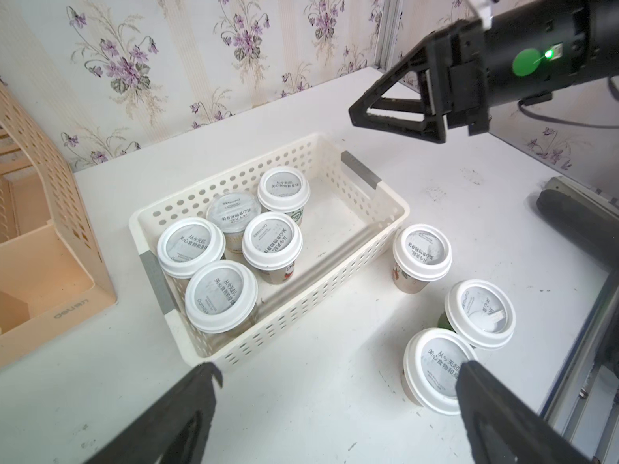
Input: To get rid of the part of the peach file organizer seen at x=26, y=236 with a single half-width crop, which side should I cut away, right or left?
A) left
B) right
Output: A
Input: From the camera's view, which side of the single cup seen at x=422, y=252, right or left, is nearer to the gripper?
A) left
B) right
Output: A
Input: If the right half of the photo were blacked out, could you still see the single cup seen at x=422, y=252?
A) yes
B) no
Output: B
